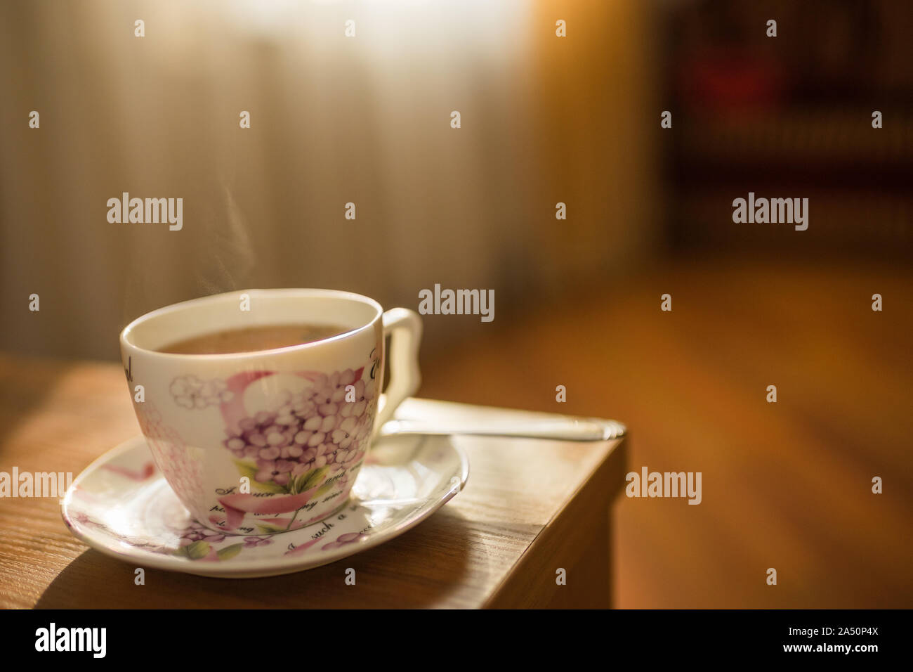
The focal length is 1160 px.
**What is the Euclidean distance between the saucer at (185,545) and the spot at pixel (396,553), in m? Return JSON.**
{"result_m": 0.071}

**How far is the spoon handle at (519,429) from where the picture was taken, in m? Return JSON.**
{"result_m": 0.470}

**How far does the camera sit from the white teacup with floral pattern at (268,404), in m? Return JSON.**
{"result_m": 0.378}

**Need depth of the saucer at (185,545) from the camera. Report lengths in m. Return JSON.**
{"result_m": 0.391}

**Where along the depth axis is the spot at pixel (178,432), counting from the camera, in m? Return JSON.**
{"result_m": 0.384}

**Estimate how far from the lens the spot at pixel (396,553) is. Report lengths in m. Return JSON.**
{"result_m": 0.398}

